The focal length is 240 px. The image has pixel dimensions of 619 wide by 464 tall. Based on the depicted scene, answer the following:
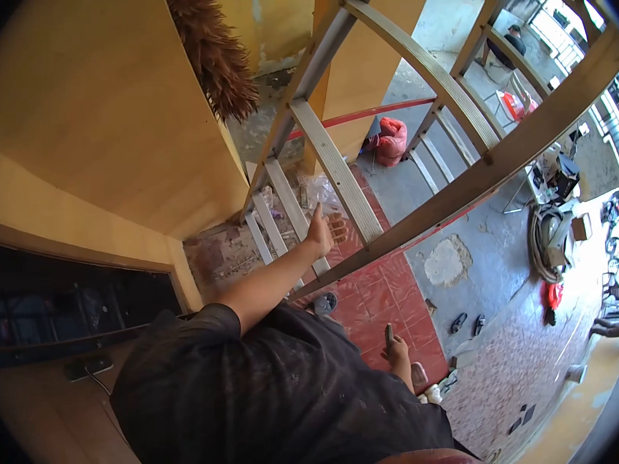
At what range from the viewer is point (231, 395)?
0.467ft

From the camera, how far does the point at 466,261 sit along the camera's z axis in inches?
63.61

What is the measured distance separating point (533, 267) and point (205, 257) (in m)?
2.98

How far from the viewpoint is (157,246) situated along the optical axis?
1.10 m

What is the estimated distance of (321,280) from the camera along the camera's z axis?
711 mm

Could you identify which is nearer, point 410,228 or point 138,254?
point 410,228

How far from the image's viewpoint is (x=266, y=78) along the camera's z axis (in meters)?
1.73

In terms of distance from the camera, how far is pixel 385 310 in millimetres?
1461

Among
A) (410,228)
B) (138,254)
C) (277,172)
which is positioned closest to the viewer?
(410,228)

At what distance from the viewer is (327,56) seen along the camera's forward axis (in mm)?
397

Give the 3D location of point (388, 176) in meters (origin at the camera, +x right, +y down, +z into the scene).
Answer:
(0.607, -0.421, 1.721)

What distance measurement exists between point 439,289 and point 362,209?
144.1 cm

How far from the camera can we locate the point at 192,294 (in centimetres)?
126.3

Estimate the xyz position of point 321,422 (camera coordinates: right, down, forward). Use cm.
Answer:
(0.9, 15.4, 14.6)

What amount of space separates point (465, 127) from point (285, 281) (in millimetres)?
413

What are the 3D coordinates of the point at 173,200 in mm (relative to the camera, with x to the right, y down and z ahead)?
(-585, -131, 898)

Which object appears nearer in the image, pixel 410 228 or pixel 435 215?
pixel 435 215

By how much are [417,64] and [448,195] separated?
0.17 metres

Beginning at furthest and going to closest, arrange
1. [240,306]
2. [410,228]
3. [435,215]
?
1. [240,306]
2. [410,228]
3. [435,215]

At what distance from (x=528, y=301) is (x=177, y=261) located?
3143 mm

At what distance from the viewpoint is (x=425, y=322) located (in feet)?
4.79

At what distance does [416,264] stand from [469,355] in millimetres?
956

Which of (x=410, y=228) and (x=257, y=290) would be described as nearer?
(x=410, y=228)
